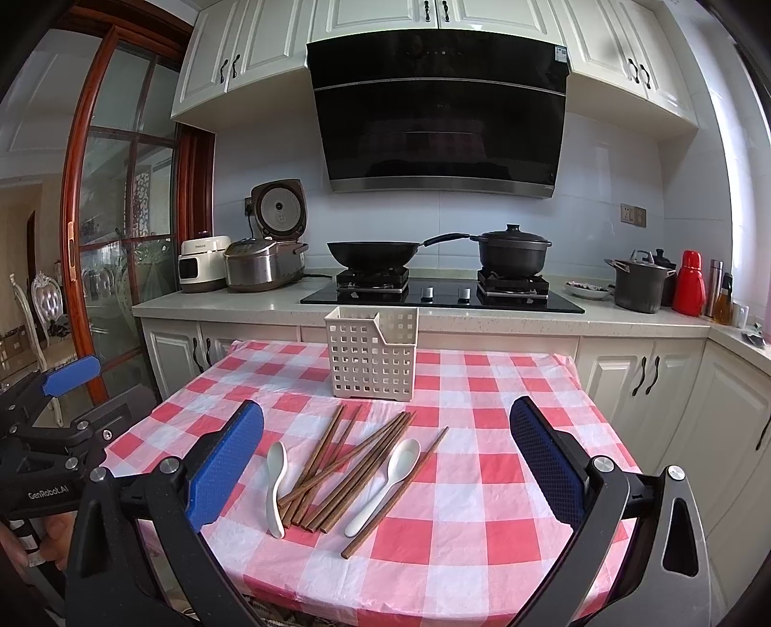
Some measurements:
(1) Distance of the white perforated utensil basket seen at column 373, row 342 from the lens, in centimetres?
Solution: 47.6
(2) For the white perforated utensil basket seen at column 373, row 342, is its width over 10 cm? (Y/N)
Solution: Y.
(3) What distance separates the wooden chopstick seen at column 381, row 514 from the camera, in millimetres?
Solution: 268
